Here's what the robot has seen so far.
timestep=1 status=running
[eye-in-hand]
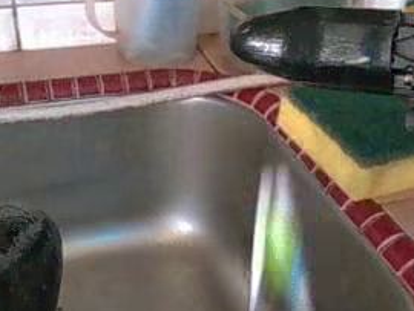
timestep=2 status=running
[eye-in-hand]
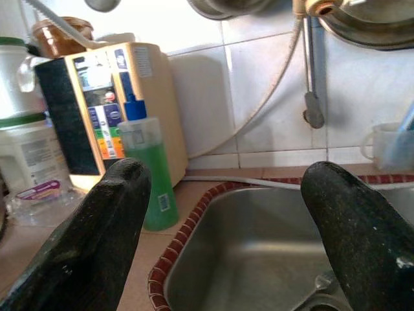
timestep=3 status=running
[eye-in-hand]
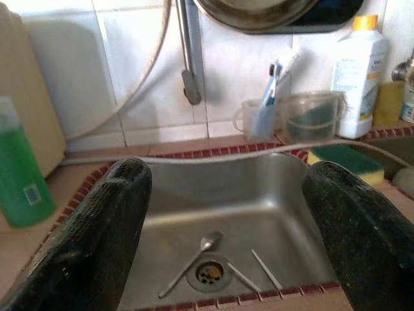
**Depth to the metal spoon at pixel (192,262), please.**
492 millimeters.

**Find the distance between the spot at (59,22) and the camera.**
494 millimeters.

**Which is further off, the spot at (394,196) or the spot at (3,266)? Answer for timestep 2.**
The spot at (394,196).

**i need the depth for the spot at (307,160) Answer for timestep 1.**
405 millimeters.

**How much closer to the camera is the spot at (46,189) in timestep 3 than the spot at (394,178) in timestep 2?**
77 millimeters.

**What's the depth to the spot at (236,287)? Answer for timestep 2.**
481 millimeters.

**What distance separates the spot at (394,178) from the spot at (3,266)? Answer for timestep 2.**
653 millimeters.

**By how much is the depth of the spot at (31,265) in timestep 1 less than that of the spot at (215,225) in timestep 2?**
409 millimeters.

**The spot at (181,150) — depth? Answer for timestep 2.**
578 millimeters.

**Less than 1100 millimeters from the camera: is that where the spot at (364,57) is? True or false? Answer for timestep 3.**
True.

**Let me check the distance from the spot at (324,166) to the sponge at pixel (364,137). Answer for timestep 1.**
30 millimeters.

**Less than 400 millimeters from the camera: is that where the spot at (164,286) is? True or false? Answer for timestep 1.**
False.

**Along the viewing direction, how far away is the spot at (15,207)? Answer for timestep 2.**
504 millimeters.

